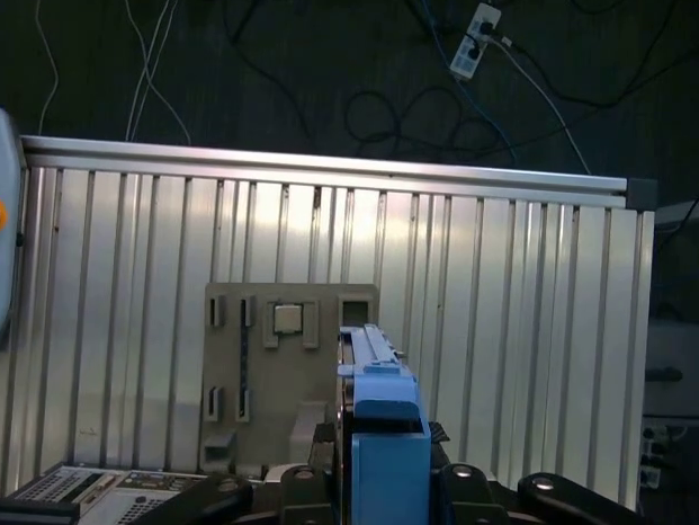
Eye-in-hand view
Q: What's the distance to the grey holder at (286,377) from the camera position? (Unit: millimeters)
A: 531 millimetres
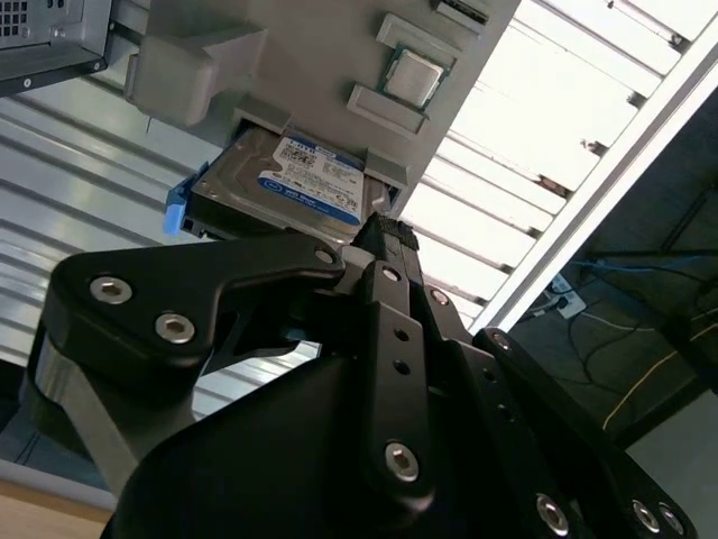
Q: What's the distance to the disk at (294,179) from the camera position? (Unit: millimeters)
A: 251 millimetres
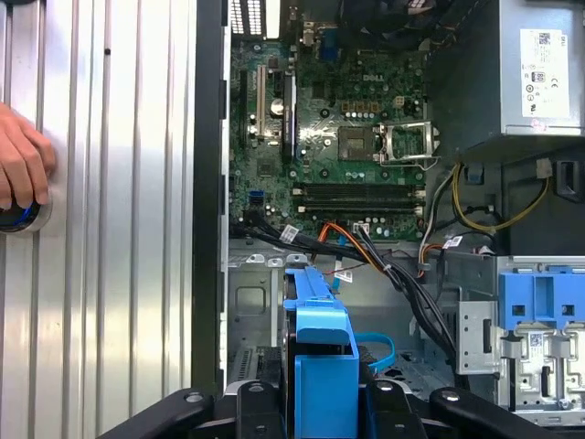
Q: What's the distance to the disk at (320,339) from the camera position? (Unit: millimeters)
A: 113 millimetres
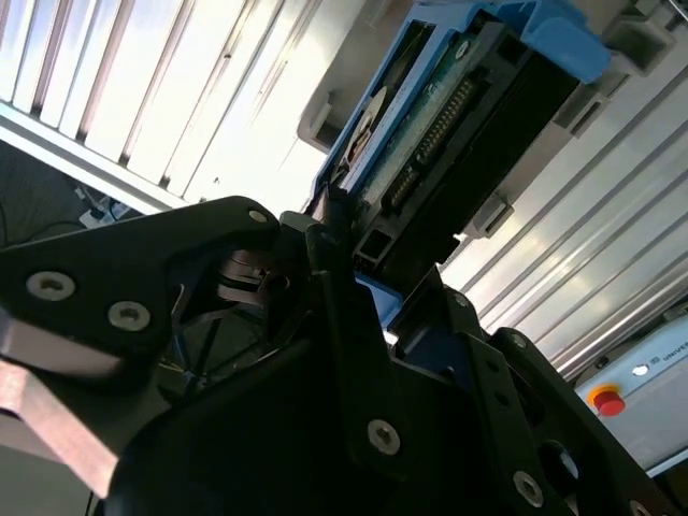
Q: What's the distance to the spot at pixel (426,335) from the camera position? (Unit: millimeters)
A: 123 millimetres
